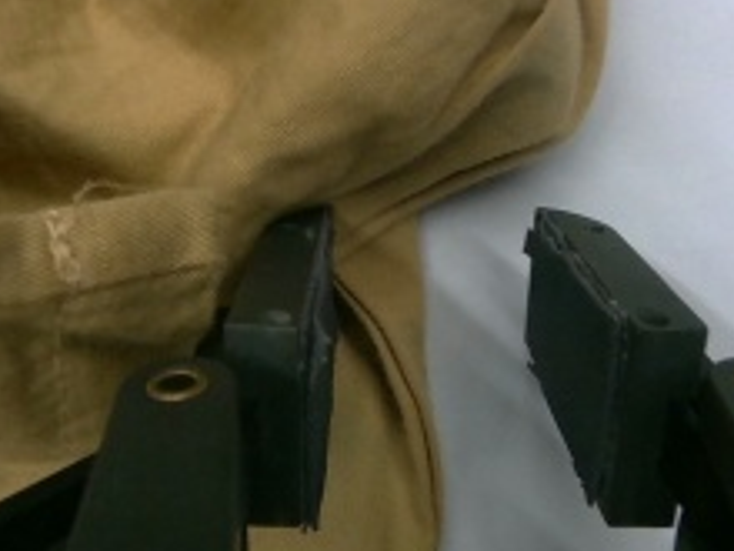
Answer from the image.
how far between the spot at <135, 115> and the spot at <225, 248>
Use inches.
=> About 1.0 inches apart.
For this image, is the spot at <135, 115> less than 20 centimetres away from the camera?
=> Yes
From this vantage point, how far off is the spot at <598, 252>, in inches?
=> Close to 3.3 inches.
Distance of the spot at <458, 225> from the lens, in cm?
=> About 10.5 centimetres from the camera.
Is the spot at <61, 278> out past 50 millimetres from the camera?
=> Yes
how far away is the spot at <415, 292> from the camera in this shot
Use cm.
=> About 10.5 centimetres from the camera.
